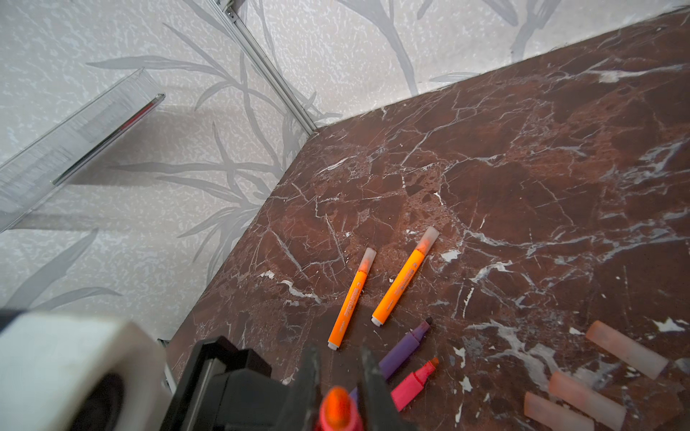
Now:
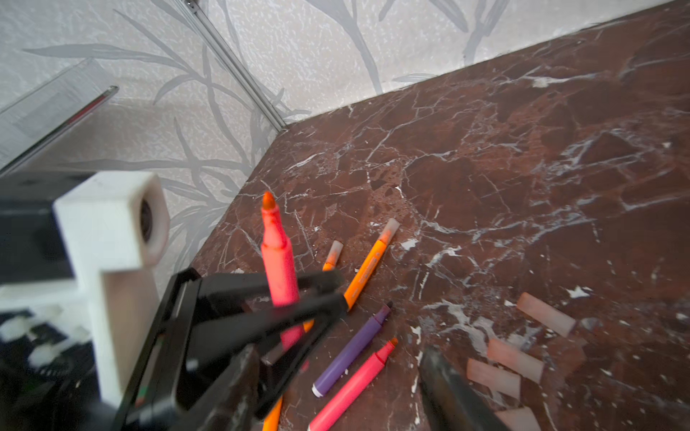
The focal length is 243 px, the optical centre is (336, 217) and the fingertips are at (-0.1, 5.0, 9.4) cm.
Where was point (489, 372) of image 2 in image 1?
[551, 411]
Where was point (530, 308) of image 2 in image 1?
[604, 339]
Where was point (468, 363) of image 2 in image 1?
[525, 397]
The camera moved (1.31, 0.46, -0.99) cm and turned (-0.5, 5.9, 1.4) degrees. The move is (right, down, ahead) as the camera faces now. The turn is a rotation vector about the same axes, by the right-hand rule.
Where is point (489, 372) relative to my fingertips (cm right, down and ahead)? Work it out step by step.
In image 1: (551, 411)
Lens distortion: small
Without the rotation = (551, 411) rotated by (0.5, -5.9, -1.4) degrees = (513, 388)
Disparity in x = 513 − 489 = 24 px
Pixels from centre = 513 − 336 = 177 px
Depth = (focal length × move right − pixels from centre × move ahead) ÷ disparity = (243 × 1.31 − 177 × (-0.99)) ÷ 24 = (318.33 − (-175.23)) ÷ 24 = 493.56 ÷ 24 = 20.6 cm
Right of the camera ≈ 13.1 cm
Down from the camera ≈ 12.4 cm
Offset = (right, down, depth) − fingertips = (13.1, 12.4, 20.6) − (-0.1, 5.0, 9.4) = (13.2, 7.4, 11.2) cm
If I closed now, would that point be between the fingertips? no
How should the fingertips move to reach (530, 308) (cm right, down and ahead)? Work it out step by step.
In image 1: (604, 339)
Lens distortion: small
Without the rotation = (604, 339) rotated by (0.5, -5.9, -1.4) degrees = (556, 319)
Disparity in x = 556 − 530 = 26 px
Pixels from centre = 556 − 336 = 220 px
Depth = (focal length × move right − pixels from centre × move ahead) ÷ disparity = (243 × 1.31 − 220 × (-0.99)) ÷ 26 = (318.33 − (-217.8)) ÷ 26 = 536.13 ÷ 26 = 20.6 cm
Right of the camera ≈ 16.6 cm
Down from the camera ≈ 7.2 cm
Offset = (right, down, depth) − fingertips = (16.6, 7.2, 20.6) − (-0.1, 5.0, 9.4) = (16.7, 2.2, 11.2) cm
If I closed now, would that point be between the fingertips? no
